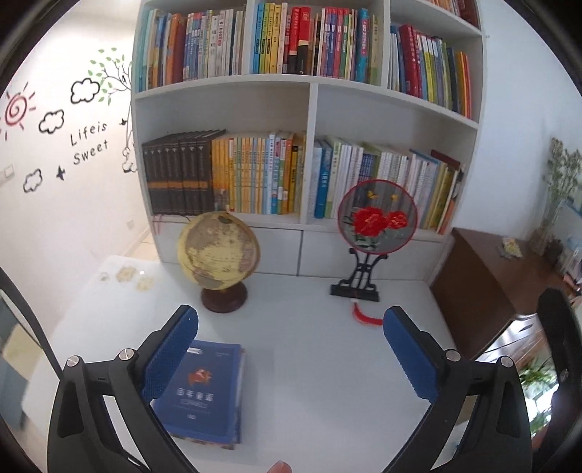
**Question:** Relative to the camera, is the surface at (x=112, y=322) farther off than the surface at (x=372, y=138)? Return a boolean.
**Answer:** False

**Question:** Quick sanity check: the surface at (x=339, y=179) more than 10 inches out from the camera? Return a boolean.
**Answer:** True

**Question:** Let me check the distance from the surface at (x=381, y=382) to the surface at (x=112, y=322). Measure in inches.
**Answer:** 28.6

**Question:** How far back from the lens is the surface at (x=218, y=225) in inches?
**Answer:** 18.1

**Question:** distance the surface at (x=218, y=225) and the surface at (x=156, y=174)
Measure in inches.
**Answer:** 11.4

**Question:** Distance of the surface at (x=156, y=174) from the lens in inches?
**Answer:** 21.2

